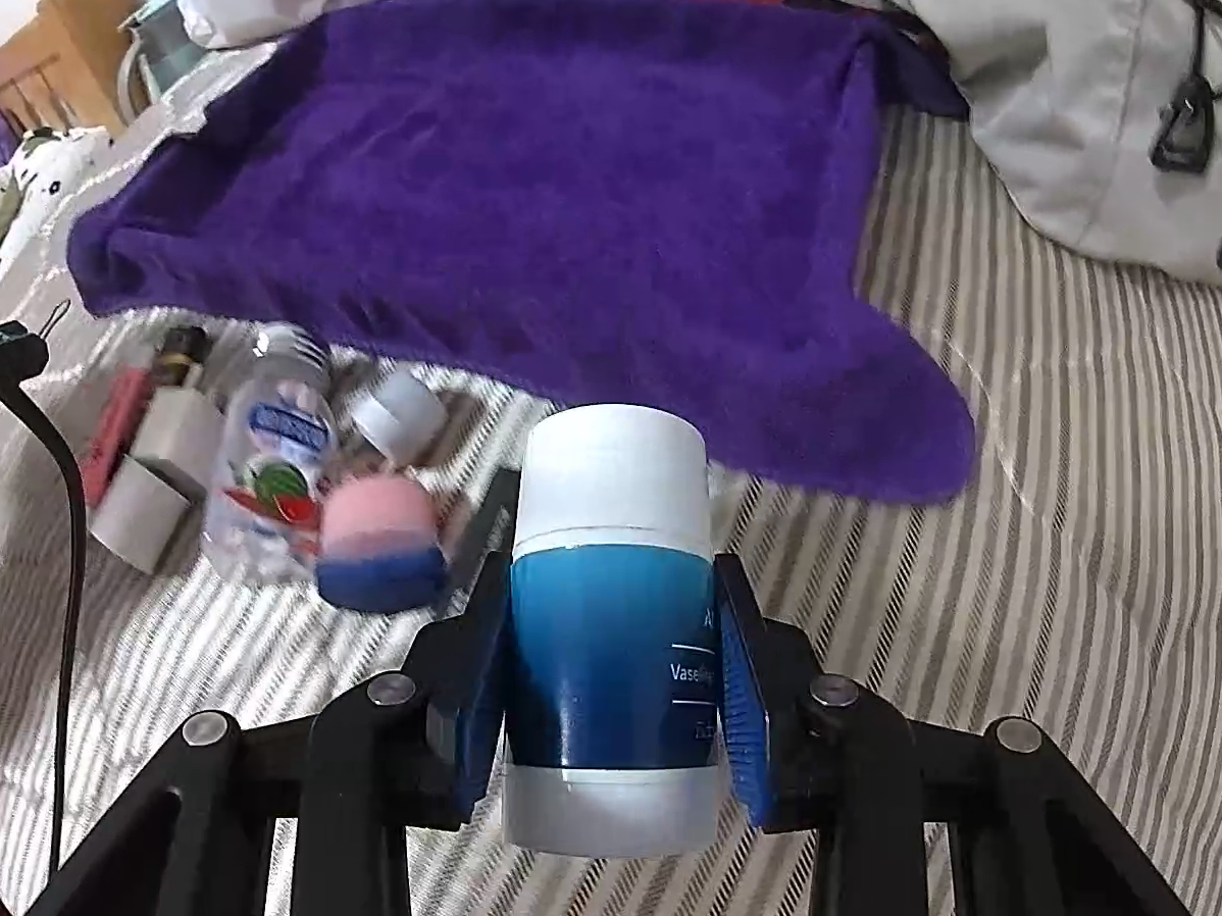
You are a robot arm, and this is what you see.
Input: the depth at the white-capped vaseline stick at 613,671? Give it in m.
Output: 0.085 metres
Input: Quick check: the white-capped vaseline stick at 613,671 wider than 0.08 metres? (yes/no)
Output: no
